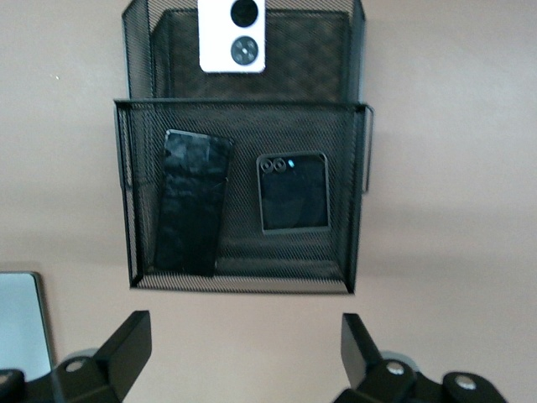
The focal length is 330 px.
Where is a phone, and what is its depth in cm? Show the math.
Location: (196, 159)
Edges: (180, 272), (200, 133)
Size in the image = sqrt((200 - 180)^2 + (272 - 133)^2) = 140 px
Physical size: about 15.5 cm
Depth = focal length * physical size / size in the image = 330 * 15.5 / 140 = 36.5 cm
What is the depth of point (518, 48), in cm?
43.0
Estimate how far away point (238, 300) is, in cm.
52.1
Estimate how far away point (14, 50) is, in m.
0.45
